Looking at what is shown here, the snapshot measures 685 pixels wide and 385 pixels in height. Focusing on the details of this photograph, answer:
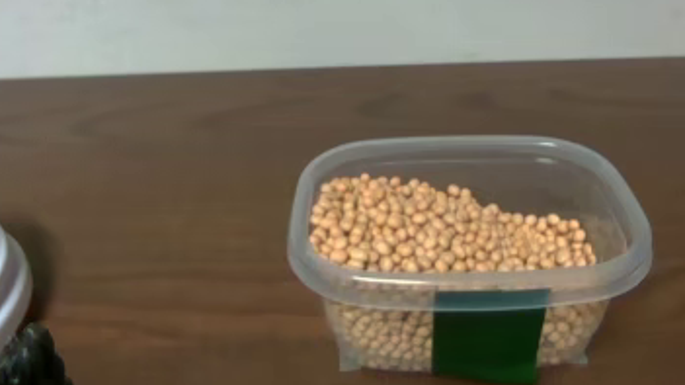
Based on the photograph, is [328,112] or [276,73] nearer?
[328,112]

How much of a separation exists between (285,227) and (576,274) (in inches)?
8.07

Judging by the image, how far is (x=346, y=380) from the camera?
303 millimetres

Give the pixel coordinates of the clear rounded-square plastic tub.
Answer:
(473, 151)

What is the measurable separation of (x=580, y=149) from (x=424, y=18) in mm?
286

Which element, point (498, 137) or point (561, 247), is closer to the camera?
point (561, 247)

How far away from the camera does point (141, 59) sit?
23.80 inches

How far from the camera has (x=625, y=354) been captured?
0.30 metres

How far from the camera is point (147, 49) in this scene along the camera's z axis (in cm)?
59.9

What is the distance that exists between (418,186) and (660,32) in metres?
0.39

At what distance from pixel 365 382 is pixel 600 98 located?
1.153ft

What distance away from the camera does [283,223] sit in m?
0.41

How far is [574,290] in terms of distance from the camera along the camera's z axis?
243mm

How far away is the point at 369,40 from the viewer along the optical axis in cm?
58.7

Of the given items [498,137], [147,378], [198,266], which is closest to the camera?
[147,378]

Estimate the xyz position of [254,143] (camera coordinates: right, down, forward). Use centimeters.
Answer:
(-6.8, -3.9, 49.9)

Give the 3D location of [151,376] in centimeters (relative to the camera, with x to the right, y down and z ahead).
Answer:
(-9.2, 8.8, 31.4)

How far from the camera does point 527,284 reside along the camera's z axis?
244 millimetres
